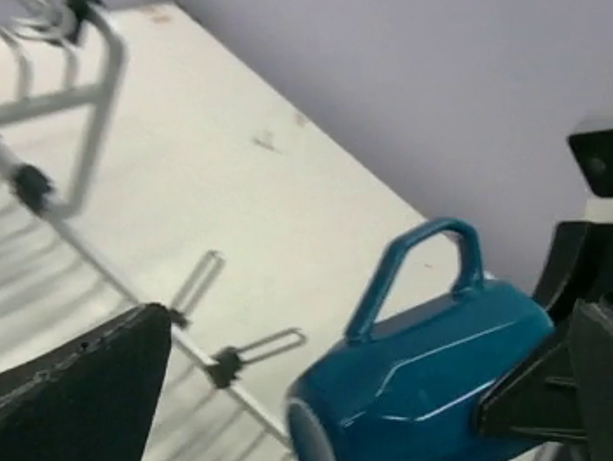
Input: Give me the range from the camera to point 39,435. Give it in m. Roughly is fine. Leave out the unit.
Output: 0.11
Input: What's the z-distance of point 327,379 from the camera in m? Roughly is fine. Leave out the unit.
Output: 0.28
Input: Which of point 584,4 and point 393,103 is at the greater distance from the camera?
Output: point 393,103
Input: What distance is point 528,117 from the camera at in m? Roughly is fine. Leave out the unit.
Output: 0.76
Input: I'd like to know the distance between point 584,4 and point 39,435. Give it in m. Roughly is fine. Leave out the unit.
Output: 0.71
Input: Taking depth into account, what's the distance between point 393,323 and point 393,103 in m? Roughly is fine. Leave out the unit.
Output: 0.60
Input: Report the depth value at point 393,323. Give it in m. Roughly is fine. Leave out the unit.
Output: 0.30
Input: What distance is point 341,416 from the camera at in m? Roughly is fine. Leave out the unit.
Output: 0.27
